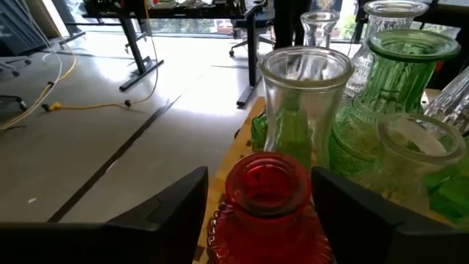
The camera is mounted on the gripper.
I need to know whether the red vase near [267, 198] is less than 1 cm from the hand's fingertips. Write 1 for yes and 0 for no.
0
